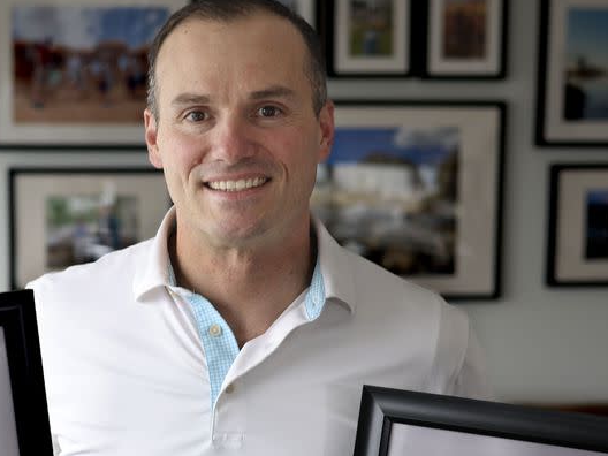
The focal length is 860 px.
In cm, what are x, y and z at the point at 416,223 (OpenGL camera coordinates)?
(37, 1, -290)

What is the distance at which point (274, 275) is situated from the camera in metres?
1.45

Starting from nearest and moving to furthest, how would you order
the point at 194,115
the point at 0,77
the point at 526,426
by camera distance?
the point at 526,426
the point at 194,115
the point at 0,77

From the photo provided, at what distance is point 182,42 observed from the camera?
53.0 inches

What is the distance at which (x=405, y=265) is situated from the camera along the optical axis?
291cm

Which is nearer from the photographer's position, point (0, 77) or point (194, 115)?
point (194, 115)

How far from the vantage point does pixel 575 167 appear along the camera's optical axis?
297 centimetres

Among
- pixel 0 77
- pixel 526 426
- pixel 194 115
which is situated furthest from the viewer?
pixel 0 77

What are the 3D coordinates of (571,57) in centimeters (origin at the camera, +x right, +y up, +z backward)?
(89, 57, -294)

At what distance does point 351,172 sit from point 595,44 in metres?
0.93

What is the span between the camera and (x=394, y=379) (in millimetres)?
1402

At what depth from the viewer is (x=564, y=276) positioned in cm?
300

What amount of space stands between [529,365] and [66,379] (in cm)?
202

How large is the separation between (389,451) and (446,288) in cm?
177

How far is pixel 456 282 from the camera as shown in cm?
293

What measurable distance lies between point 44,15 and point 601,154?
1.91 metres

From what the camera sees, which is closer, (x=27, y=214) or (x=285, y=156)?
(x=285, y=156)

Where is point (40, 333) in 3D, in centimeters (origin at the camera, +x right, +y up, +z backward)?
(-46, -18, -146)

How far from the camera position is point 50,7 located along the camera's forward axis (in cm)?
263

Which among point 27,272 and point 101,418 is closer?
point 101,418

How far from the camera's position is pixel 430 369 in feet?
4.69

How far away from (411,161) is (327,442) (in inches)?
65.9

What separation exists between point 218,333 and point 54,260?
147 cm
